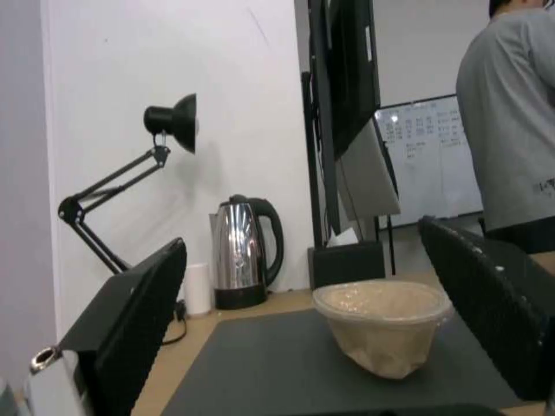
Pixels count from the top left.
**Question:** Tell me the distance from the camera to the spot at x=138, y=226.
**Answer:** Roughly 92.8 centimetres.

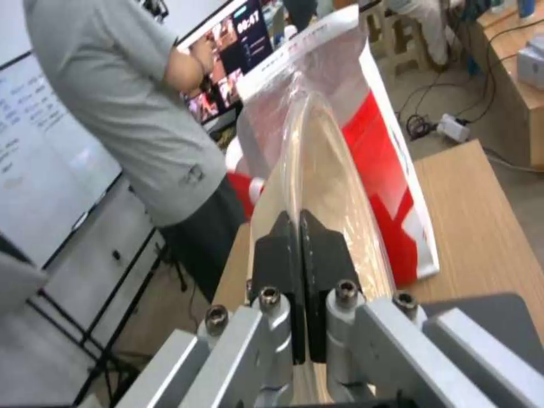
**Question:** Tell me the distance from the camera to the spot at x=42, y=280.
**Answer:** Roughly 121.8 centimetres.

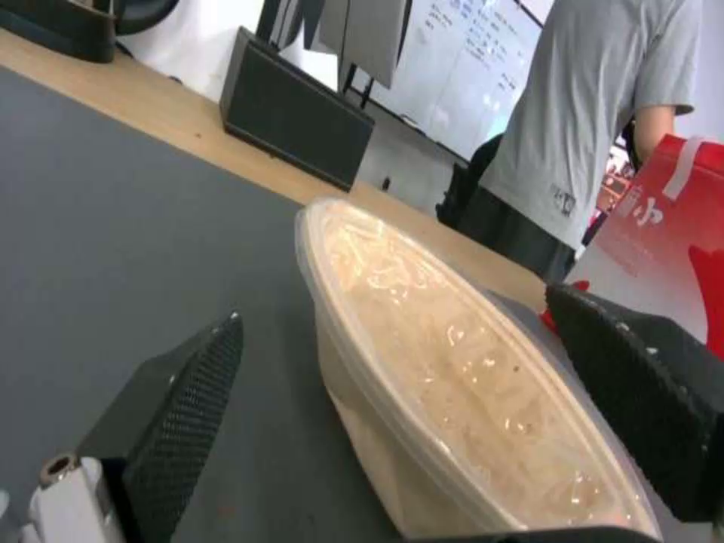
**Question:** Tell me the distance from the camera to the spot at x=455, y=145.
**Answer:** Roughly 284.7 centimetres.

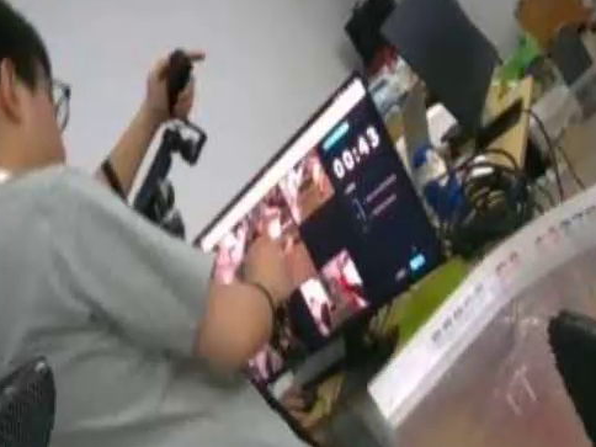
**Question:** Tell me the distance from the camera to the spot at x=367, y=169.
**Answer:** Roughly 130.7 centimetres.

